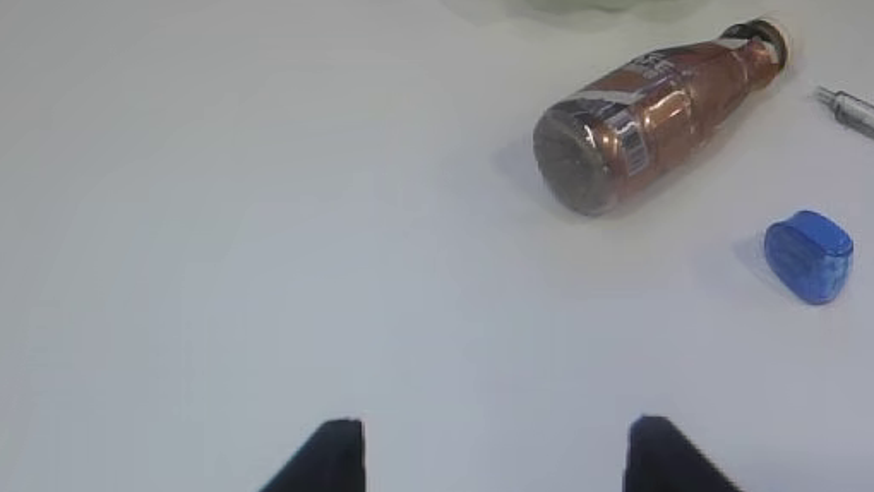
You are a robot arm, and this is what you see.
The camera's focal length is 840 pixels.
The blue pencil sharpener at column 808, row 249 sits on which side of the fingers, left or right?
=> right
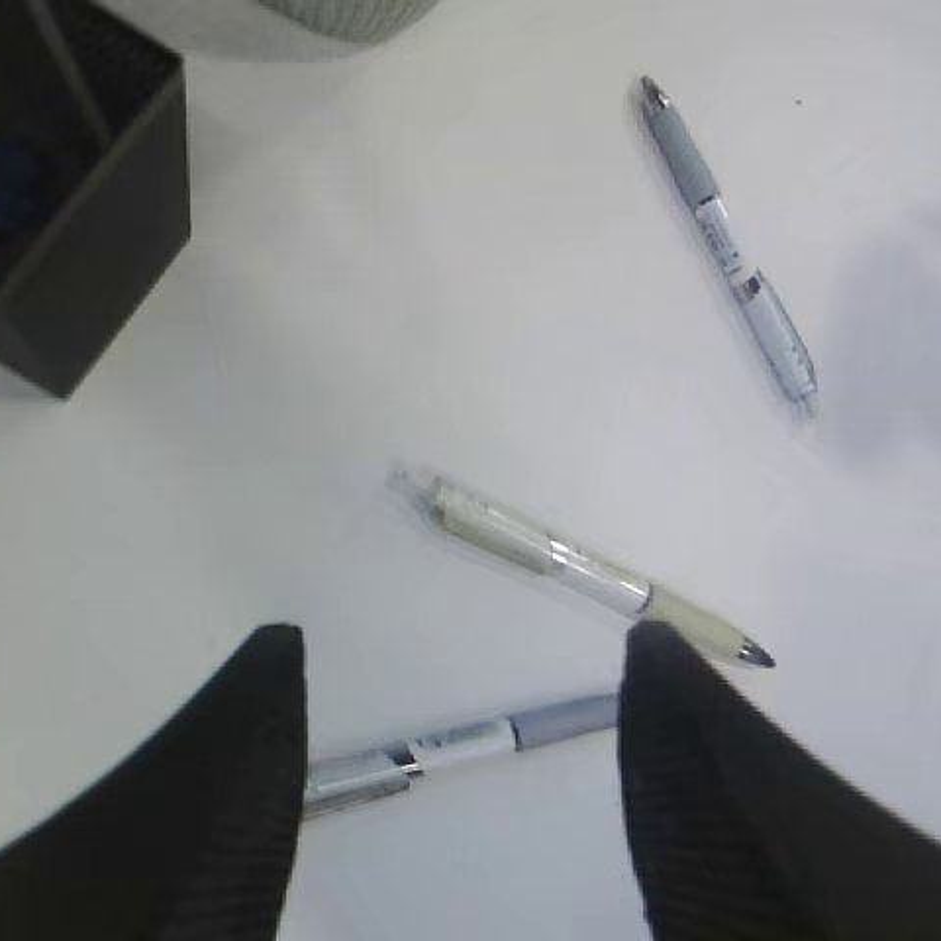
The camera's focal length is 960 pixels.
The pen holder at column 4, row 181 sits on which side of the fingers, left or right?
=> left
